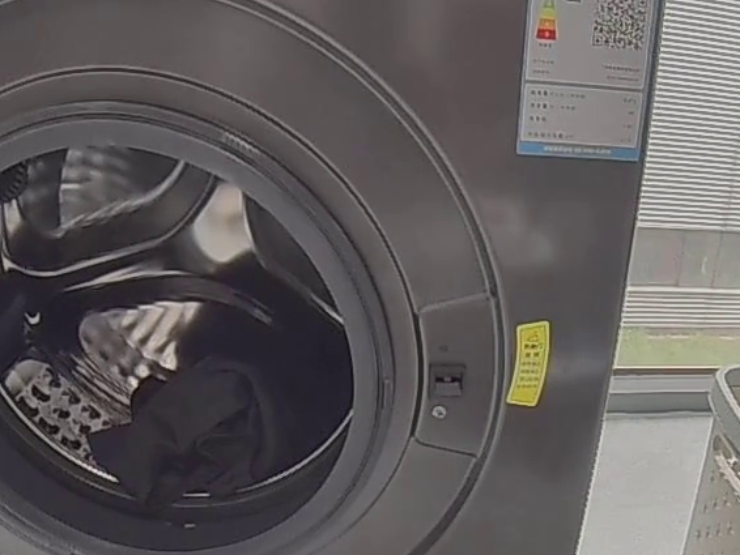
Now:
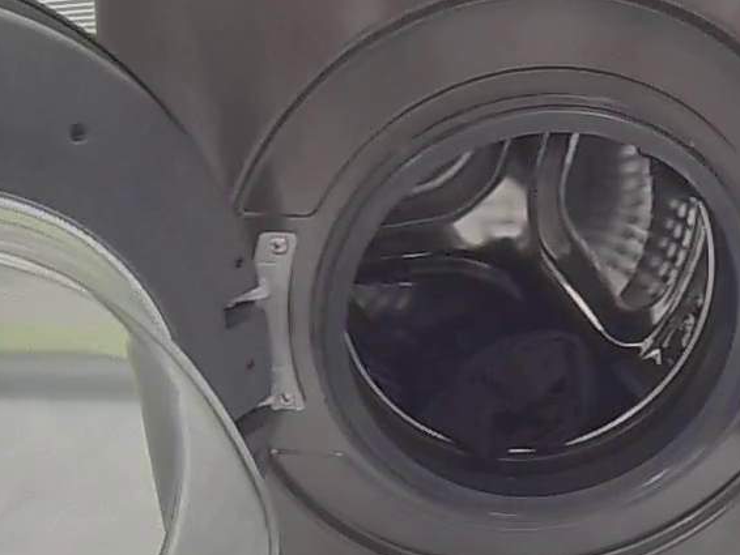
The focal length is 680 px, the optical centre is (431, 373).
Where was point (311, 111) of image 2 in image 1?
out of view
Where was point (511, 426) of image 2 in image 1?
[180, 468]
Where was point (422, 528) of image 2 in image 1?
out of view
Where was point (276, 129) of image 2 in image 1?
out of view
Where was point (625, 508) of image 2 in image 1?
out of view
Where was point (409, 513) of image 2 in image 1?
out of view
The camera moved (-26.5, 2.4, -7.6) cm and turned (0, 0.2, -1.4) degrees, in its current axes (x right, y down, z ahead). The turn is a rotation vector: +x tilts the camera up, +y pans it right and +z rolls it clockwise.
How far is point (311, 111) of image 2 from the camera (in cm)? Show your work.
Same point in image 1: out of view, so can't triangulate
Estimated depth ≈ 38.5 cm
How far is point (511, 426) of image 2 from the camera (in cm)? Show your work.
Same point in image 1: (180, 468)
Lens distortion: too large to triangulate
Estimated depth ≈ 57.7 cm
